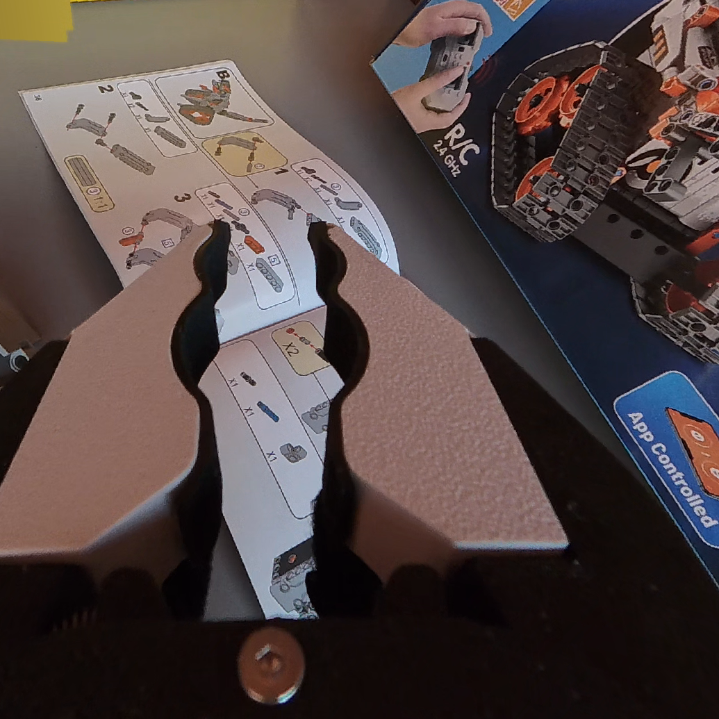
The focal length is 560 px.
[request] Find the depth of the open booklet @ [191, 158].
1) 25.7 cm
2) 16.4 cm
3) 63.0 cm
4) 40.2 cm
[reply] 1) 25.7 cm
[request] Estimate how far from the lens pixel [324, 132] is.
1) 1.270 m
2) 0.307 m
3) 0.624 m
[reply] 2) 0.307 m
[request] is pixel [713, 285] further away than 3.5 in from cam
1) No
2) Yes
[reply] 2) Yes
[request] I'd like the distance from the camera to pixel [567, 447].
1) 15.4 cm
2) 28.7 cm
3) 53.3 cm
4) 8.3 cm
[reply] 4) 8.3 cm
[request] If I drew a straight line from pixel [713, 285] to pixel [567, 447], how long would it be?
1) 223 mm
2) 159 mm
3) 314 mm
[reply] 2) 159 mm
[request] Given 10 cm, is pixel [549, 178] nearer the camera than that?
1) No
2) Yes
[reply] 1) No
